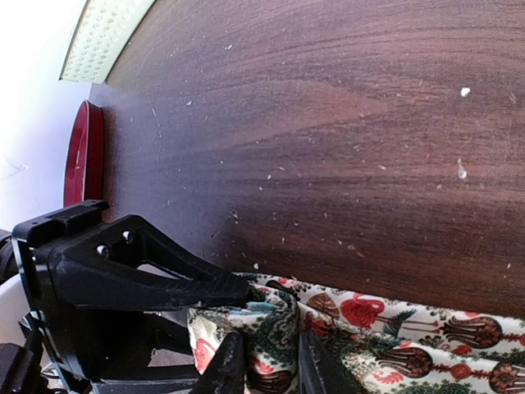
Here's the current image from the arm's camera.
Do we move right or left to line up with the cloth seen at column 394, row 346?
(1) left
(2) right
(2)
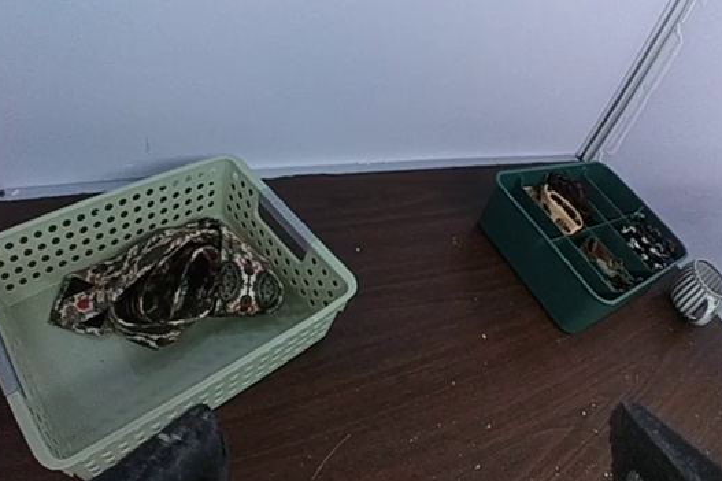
Do we move right or left to line up with the basket seen at column 88, row 398?
(1) right
(2) left
(2)
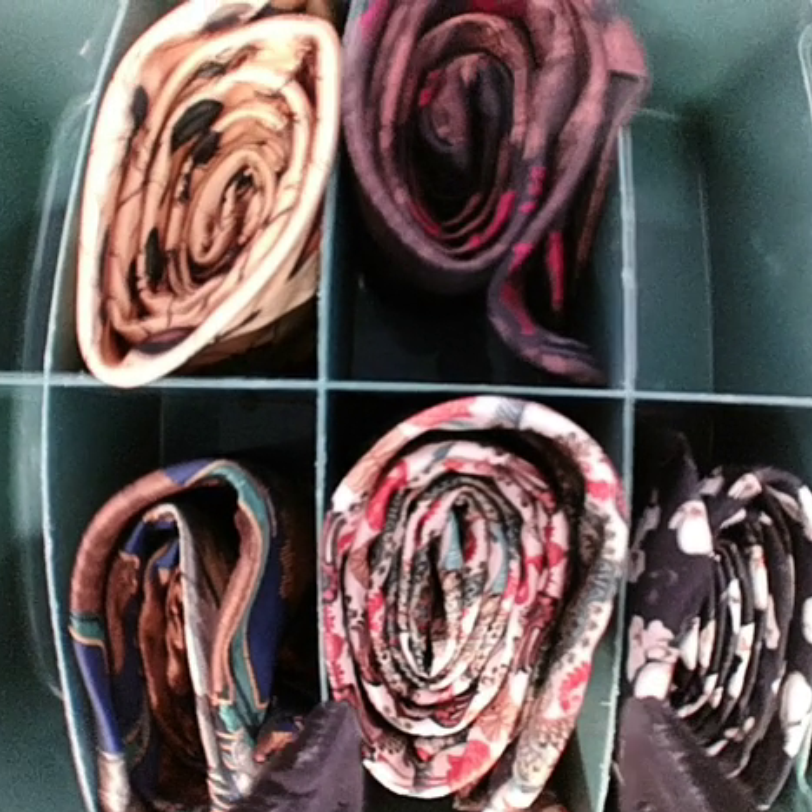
Do we move right or left to line up with the green divided tray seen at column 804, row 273?
(1) left
(2) right
(2)
